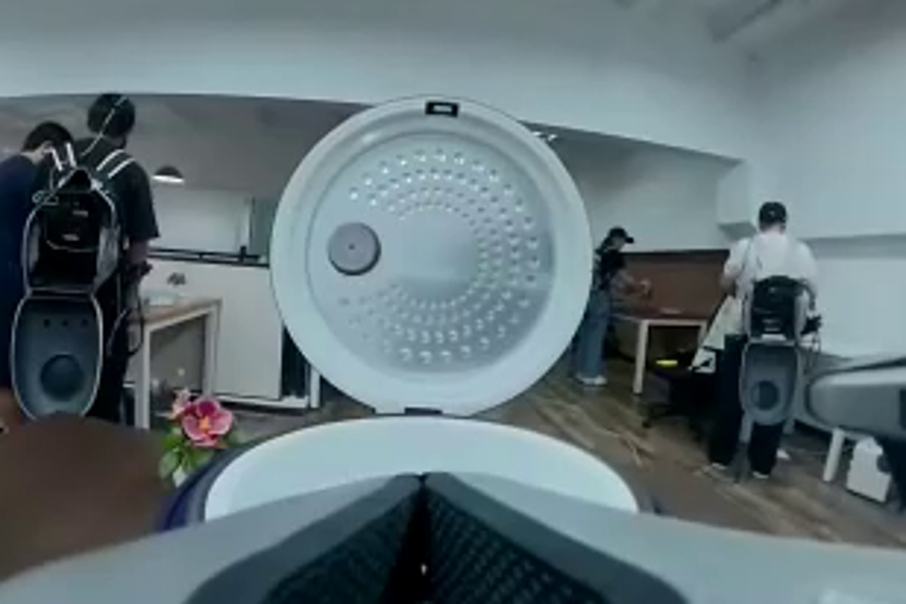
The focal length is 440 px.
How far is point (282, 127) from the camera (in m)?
3.572
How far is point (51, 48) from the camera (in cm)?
296.9
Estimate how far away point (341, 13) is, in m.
3.227
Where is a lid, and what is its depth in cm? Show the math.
Position in the image: (429, 238)
Opposite edges: (271, 256), (590, 256)
Size in pixels = 590 − 271 = 319 px
Physical size ≈ 26.7 cm
Distance = focal length × physical size / size in pixels = 440 × 26.7 / 319 = 36.8 cm
